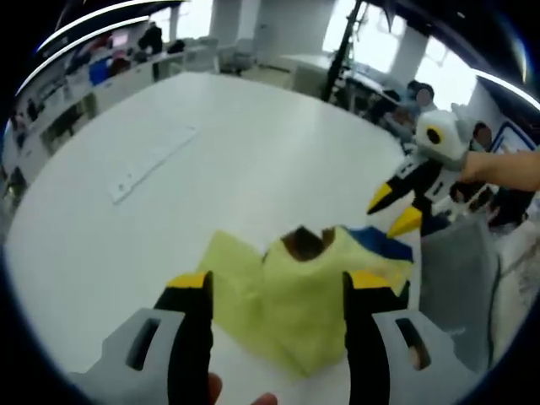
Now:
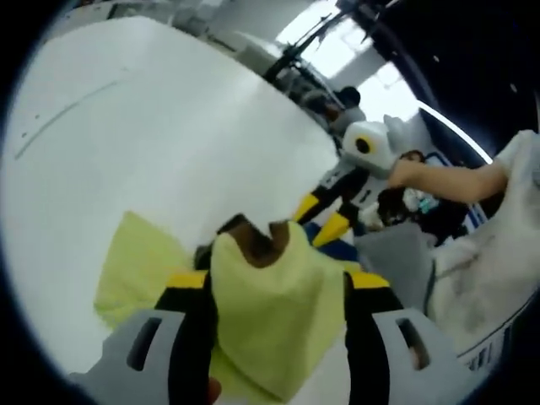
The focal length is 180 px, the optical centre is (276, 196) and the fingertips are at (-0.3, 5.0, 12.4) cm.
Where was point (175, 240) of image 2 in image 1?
[252, 247]
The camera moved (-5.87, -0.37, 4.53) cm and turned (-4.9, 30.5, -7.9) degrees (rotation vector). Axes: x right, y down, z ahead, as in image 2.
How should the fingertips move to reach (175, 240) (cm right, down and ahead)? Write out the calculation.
Same point in image 1: (252, 247)
Lens distortion: too large to triangulate
Depth by eye ~ 13.9 cm
Right of the camera ~ -9.1 cm
Down from the camera ~ 3.9 cm
From the fingertips = (right, down, depth) - fingertips = (-9.1, 3.9, 13.9) - (-0.3, 5.0, 12.4) = (-8.8, -1.1, 1.5) cm
If I closed now, would that point be between the fingertips? no
